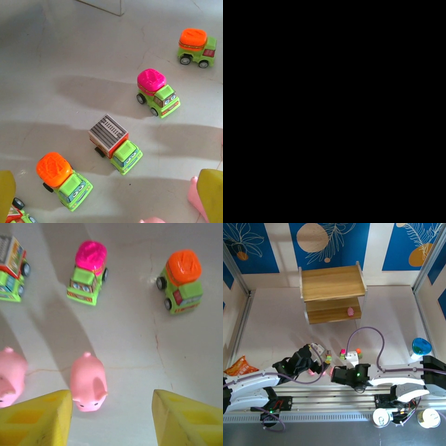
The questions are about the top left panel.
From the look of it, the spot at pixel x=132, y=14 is 307 mm from the camera.
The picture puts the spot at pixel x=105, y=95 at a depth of 231 mm.
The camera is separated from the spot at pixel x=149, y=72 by 202 mm.
